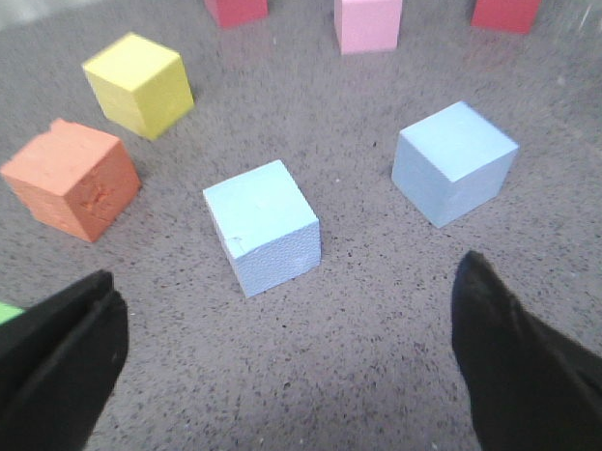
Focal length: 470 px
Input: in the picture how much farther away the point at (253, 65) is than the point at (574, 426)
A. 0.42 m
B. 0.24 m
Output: A.
